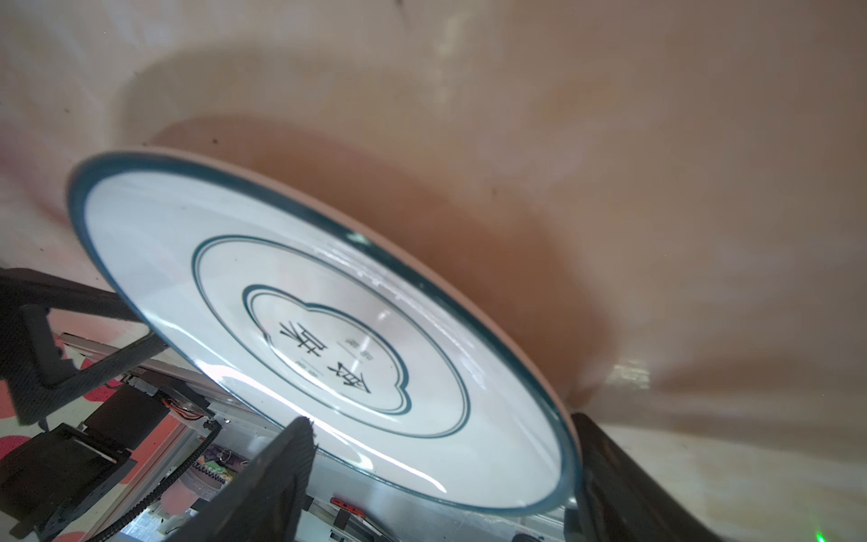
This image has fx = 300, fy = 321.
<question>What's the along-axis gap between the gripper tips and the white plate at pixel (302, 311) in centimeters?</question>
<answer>1.5</answer>
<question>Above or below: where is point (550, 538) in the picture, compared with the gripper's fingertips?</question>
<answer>below</answer>
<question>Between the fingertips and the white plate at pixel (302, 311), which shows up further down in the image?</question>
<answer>the fingertips</answer>
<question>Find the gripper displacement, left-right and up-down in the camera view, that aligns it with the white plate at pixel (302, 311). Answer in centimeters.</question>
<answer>left by 4.1, then up by 3.2</answer>
